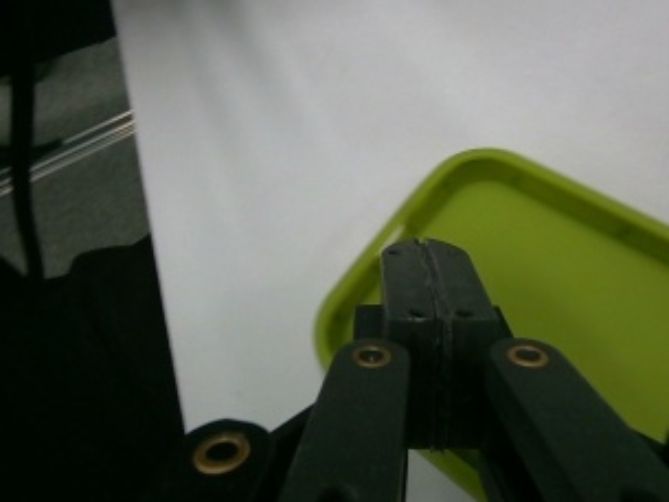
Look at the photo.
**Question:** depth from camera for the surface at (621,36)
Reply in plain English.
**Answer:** The camera is 0.151 metres from the surface at (621,36).

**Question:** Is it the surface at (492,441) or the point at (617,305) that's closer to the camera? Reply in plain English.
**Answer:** The surface at (492,441), it seems.

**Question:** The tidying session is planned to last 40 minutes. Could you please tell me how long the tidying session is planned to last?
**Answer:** 40 minutes

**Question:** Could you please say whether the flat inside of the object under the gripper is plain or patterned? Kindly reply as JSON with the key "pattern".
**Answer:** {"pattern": "plain"}

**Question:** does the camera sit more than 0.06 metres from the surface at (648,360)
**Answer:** yes

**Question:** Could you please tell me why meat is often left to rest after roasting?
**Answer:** Resting helps the meat keep its juices when it is cut.

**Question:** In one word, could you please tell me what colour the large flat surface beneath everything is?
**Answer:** White

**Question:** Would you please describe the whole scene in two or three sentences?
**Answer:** A dark gripper with brass-coloured rings at its joints is held over a green, tray-like object with a raised rim and rounded corners. The object rests on a pale, flat surface, and part of it is out of view. To the left, beyond the surface's edge, there are dark shapes and a grey floor.

